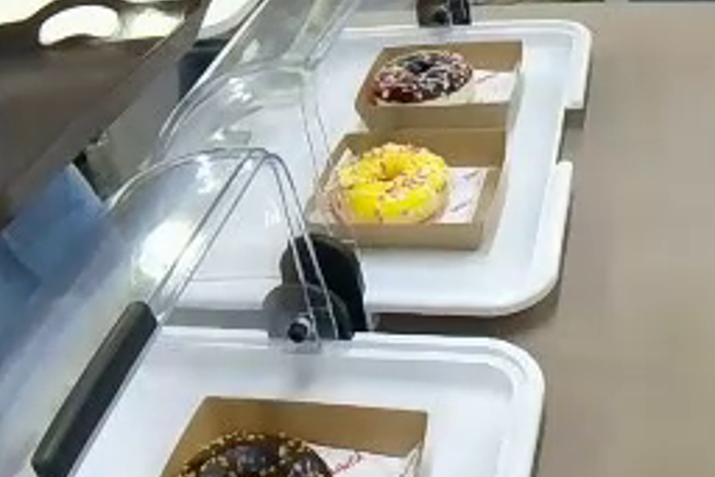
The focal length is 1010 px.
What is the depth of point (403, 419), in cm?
57.3
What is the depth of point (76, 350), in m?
0.402
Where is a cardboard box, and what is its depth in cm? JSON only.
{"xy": [465, 149], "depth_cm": 83.5}
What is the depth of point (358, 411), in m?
0.579
